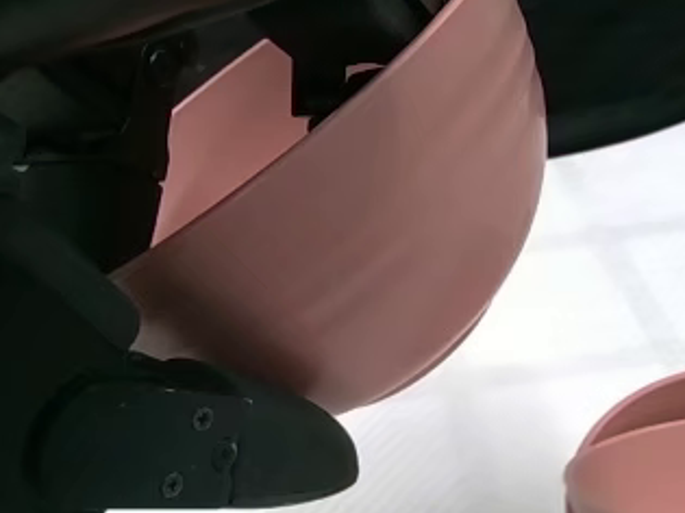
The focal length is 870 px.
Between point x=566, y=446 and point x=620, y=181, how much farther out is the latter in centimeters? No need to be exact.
15 cm

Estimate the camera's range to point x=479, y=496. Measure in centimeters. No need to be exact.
32 cm

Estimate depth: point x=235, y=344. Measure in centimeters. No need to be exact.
12 cm

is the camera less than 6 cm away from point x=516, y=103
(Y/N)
N

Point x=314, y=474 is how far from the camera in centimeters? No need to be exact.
12 cm

